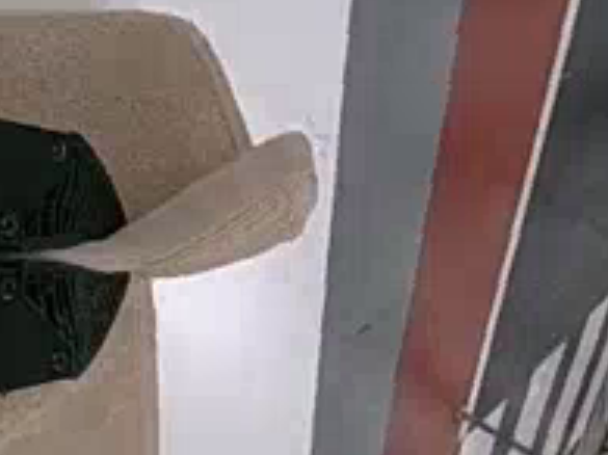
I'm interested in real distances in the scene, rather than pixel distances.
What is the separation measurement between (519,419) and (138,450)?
4543 mm

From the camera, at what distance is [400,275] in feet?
8.711

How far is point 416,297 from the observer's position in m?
2.833

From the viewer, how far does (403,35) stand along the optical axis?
2049mm

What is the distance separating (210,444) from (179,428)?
0.051 m

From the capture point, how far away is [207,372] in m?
0.509

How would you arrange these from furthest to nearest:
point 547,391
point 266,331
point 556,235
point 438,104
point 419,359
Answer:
point 547,391 > point 556,235 > point 419,359 > point 438,104 > point 266,331

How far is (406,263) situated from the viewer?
2647 mm

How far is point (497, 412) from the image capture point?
4.107m

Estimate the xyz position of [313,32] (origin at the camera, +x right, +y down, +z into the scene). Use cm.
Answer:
(0.7, -13.0, 45.8)

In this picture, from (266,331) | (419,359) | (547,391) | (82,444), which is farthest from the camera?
(547,391)

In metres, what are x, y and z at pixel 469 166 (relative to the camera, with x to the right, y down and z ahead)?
(0.665, -0.243, 2.682)

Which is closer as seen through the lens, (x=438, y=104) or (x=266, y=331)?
(x=266, y=331)

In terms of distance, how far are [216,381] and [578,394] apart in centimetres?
588.4

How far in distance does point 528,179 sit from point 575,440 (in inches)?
169.19

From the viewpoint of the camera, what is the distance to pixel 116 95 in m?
0.354

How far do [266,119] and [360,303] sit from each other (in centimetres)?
209.1

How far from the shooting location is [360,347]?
262.6 cm

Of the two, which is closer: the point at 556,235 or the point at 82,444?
the point at 82,444

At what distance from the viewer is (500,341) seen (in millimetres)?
3663

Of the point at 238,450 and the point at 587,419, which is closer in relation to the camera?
the point at 238,450

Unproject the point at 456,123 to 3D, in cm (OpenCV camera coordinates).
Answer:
(56.8, -38.6, 248.4)

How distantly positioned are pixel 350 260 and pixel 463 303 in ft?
3.481
